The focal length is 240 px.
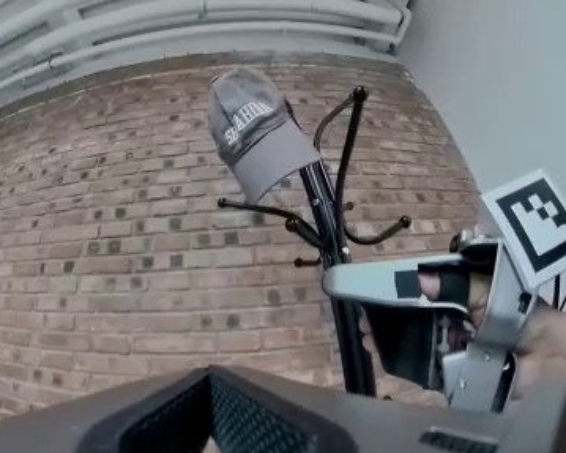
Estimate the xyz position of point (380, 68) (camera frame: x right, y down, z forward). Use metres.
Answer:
(0.632, -0.938, 1.351)

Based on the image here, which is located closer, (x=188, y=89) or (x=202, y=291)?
(x=202, y=291)

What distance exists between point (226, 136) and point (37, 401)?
0.936m

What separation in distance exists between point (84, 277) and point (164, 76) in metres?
1.040

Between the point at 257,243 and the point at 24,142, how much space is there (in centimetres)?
126.2

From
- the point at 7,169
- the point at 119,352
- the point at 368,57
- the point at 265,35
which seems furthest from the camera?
the point at 368,57

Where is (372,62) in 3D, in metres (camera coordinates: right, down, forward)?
(0.599, -0.994, 1.369)

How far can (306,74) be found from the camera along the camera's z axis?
3.826ft

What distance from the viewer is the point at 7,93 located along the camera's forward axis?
764mm

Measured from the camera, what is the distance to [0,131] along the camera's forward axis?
27.76 inches

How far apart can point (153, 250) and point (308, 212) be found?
0.518m

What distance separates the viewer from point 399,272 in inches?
6.55

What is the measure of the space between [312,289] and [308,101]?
32.67 inches

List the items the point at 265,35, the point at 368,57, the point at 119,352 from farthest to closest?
the point at 368,57, the point at 265,35, the point at 119,352

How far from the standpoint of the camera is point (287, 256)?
2.426 feet

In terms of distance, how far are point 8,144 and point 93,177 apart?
28.35 inches

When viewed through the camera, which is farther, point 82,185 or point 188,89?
point 188,89

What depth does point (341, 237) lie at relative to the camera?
437 millimetres

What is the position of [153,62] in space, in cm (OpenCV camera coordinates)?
(-64.5, -93.9, 105.8)

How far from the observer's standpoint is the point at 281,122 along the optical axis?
35.5 cm

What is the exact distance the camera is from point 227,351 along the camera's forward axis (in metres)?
0.589

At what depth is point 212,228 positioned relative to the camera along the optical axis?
2.380ft

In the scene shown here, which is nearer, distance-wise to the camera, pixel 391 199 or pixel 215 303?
pixel 215 303
